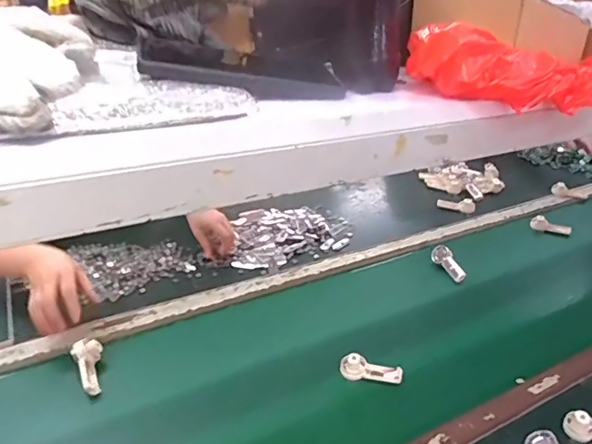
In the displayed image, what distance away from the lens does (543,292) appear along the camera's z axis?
1.059 metres

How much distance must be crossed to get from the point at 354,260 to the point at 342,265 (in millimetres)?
31

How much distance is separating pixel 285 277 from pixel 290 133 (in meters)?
0.607

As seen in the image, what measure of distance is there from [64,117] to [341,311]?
26.62 inches

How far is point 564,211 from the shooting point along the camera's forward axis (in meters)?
1.227

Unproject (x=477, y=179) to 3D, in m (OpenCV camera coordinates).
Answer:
(0.482, -0.112, 1.303)

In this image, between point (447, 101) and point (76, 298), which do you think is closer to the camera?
point (447, 101)

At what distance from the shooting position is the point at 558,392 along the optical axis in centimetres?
71.1

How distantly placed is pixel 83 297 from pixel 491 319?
73.9 cm

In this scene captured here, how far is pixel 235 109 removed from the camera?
394 mm

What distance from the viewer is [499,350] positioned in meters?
0.976

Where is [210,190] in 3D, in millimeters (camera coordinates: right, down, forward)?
(-62, -24, 395)

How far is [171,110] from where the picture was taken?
0.373 meters

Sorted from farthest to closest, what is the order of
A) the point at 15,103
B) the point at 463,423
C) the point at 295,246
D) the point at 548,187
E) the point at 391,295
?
1. the point at 548,187
2. the point at 295,246
3. the point at 391,295
4. the point at 463,423
5. the point at 15,103

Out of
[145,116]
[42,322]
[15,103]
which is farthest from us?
[42,322]

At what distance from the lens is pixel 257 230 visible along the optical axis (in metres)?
1.127

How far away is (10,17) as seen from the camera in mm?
388

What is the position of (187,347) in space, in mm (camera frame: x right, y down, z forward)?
(-171, 204, 863)

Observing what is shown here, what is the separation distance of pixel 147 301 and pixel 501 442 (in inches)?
24.19

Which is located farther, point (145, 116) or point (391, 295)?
point (391, 295)

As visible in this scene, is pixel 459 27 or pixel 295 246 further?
pixel 295 246

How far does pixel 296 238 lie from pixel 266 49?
57.2 centimetres

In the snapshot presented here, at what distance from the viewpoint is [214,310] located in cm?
91.9
